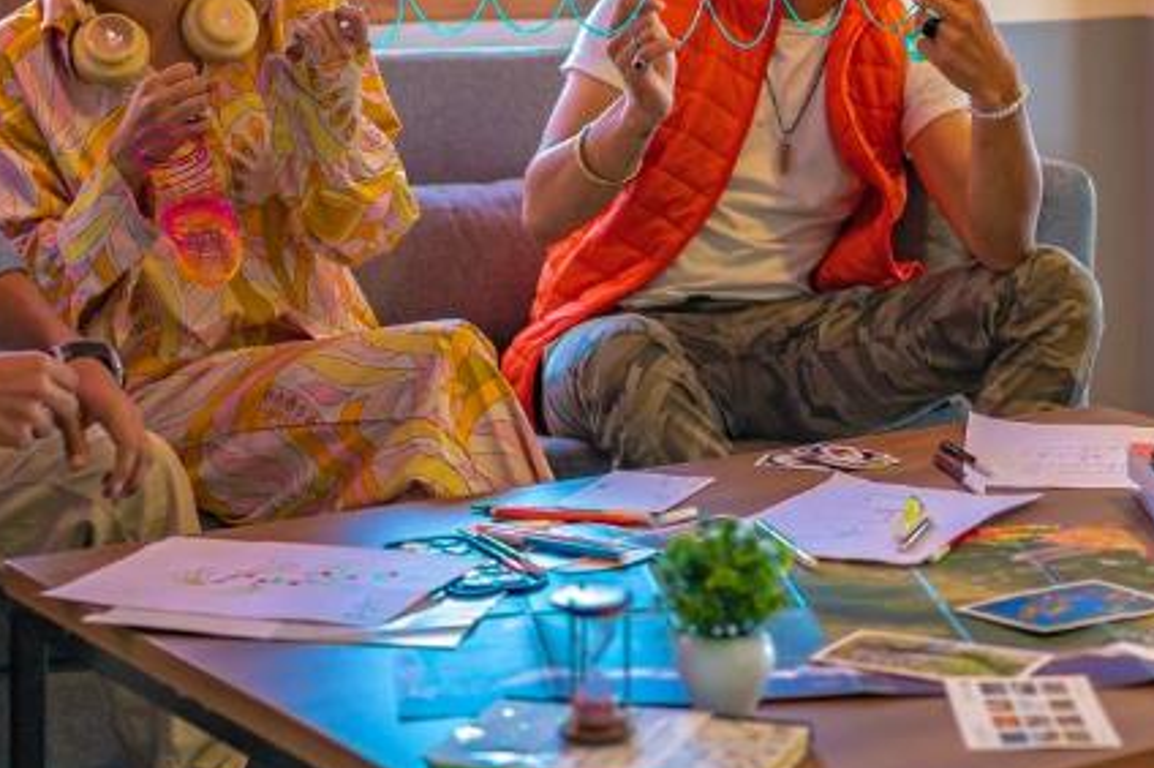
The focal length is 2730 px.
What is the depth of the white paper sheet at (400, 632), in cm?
205.7
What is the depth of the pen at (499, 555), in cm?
228.7
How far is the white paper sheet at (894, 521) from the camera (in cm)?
242.8
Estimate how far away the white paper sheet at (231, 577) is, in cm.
218.2
